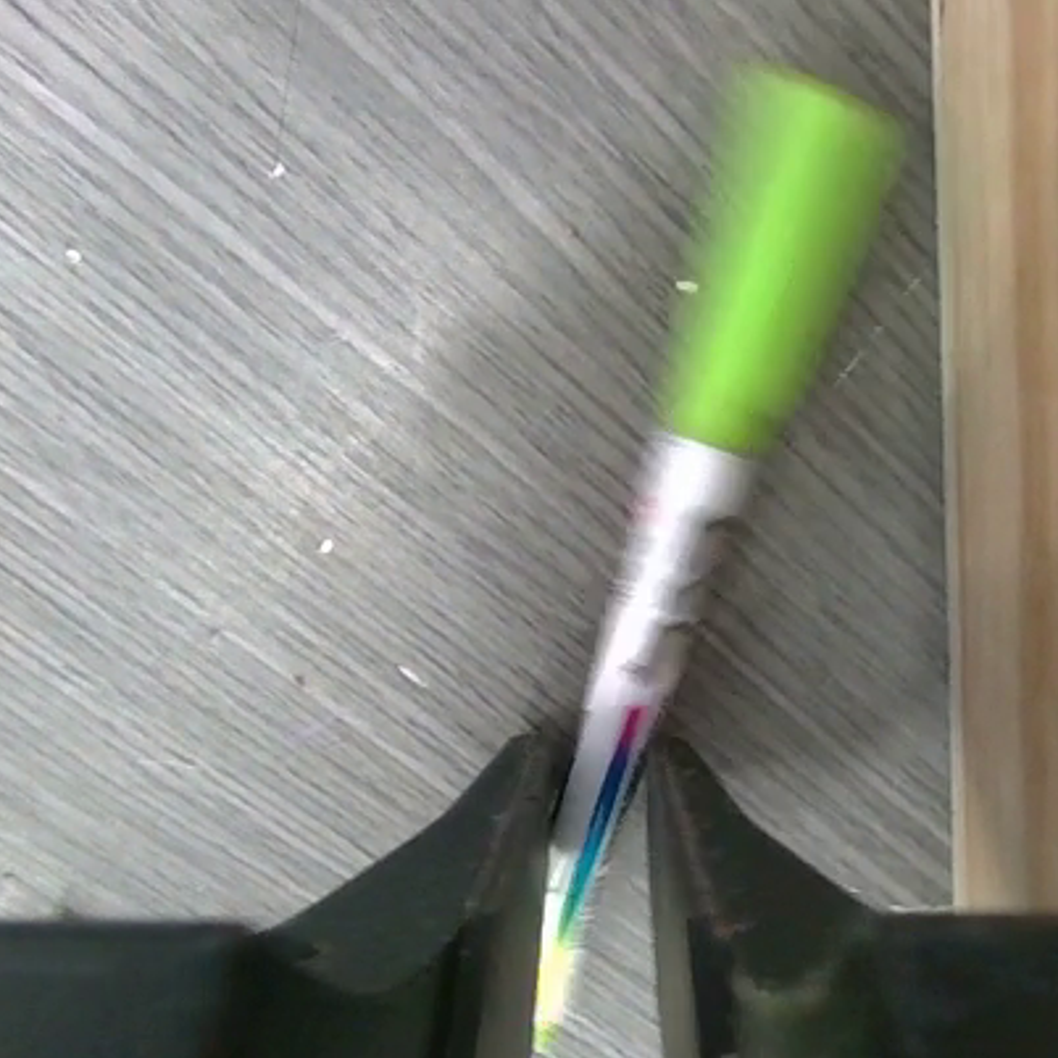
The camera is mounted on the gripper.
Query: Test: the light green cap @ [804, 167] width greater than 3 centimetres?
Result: No
